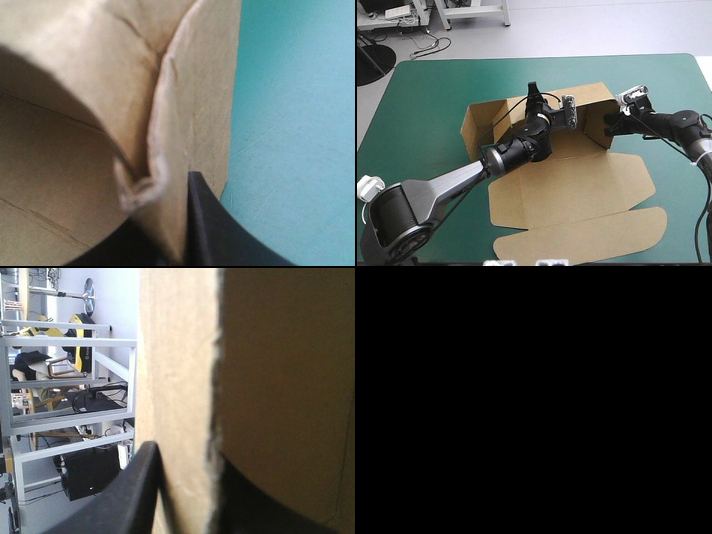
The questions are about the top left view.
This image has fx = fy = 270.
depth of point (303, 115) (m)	0.252
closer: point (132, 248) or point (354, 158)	point (132, 248)
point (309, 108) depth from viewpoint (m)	0.254
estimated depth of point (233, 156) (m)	0.242
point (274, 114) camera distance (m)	0.256
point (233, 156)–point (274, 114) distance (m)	0.057
